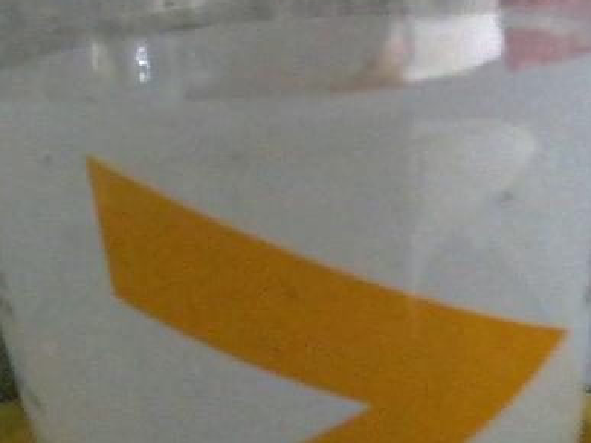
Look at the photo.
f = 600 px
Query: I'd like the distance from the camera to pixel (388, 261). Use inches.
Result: Around 1.6 in.
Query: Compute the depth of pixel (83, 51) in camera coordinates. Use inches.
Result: About 3.2 in from the camera.
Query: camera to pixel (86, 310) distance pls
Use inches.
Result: Roughly 1.7 in.
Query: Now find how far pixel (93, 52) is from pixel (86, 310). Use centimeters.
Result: Close to 5.2 cm.
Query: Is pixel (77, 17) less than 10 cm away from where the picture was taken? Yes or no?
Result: yes
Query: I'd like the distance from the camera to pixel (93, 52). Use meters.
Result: It's 0.084 m away.
